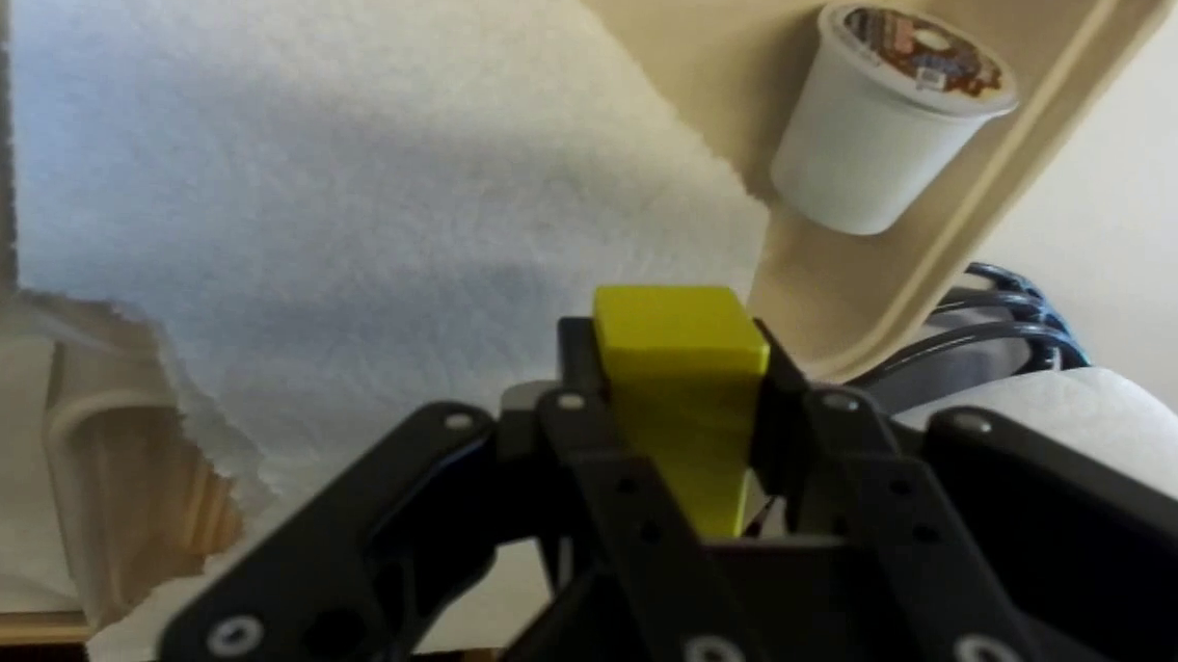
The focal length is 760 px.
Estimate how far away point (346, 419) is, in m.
0.204
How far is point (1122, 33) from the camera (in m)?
0.177
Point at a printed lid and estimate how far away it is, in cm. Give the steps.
Position in the image: (924, 53)
Opposite edges: (828, 5), (1009, 110)
Span in pixels = sqrt((1009 - 828)**2 + (110 - 5)**2) = 209 px
Real span ~ 4.9 cm
Distance = focal length * real span / span in pixels = 760 * 4.9 / 209 = 17.8 cm
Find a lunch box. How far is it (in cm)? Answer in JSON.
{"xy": [813, 303], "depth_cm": 24.1}
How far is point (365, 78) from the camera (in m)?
0.170
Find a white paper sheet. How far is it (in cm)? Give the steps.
Position in the image: (368, 142)
Opposite edges: (15, 208), (764, 208)
Span in pixels = 764 - 15 = 749 px
Real span ~ 17.7 cm
Distance = focal length * real span / span in pixels = 760 * 17.7 / 749 = 18.0 cm
